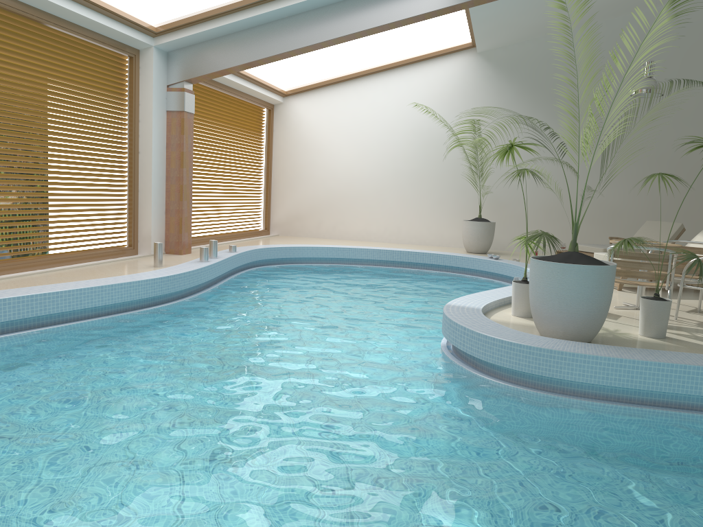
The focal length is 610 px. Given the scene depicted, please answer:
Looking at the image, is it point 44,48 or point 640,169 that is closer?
point 44,48

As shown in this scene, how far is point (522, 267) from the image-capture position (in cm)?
946

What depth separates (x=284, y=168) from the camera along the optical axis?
14.1m

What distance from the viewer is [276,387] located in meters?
4.20

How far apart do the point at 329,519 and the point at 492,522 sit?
0.69 meters

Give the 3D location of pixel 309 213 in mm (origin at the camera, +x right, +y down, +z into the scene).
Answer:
(-977, -1152, 14091)

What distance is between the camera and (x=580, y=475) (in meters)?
3.08

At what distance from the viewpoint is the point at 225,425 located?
3496mm

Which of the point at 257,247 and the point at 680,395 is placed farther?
the point at 257,247

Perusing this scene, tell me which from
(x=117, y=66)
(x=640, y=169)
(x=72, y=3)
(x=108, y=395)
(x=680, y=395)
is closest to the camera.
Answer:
(x=108, y=395)

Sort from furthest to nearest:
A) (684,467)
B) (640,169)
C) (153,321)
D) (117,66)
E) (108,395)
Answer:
1. (640,169)
2. (117,66)
3. (153,321)
4. (108,395)
5. (684,467)

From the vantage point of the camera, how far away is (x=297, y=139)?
550 inches

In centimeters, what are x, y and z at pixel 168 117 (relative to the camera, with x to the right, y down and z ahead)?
(-279, -222, 928)

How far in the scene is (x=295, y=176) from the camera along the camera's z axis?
14078mm

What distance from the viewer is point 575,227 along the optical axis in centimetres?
487

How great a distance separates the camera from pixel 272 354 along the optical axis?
198 inches

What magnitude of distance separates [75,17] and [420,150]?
25.2ft

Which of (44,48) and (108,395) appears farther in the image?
(44,48)

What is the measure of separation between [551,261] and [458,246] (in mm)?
8521

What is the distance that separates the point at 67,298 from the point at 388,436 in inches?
144

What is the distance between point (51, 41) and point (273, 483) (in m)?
6.89

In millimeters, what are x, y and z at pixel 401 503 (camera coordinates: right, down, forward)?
(222, 1068, 2711)

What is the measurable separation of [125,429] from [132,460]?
1.31 feet
